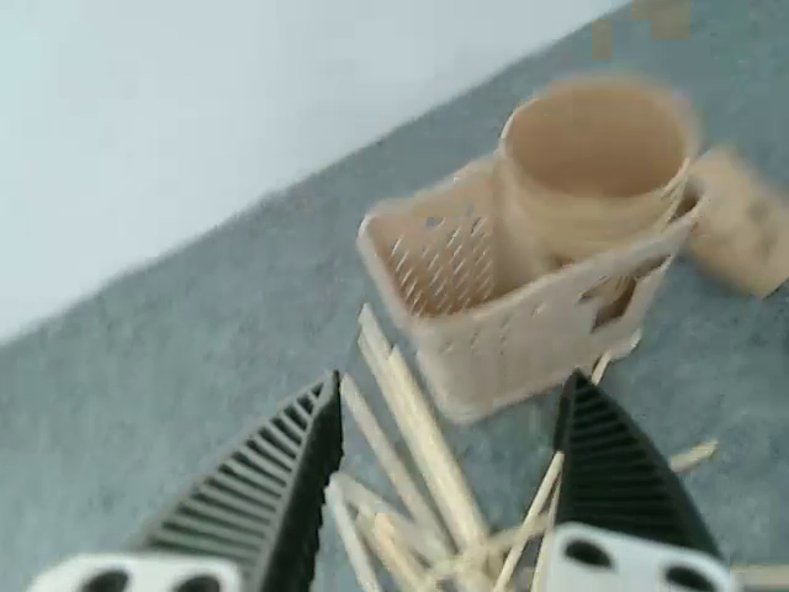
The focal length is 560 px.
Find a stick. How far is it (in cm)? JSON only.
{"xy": [367, 424], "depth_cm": 35.9}
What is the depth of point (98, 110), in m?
0.419
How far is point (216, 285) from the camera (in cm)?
43.6
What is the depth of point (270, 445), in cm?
10.1
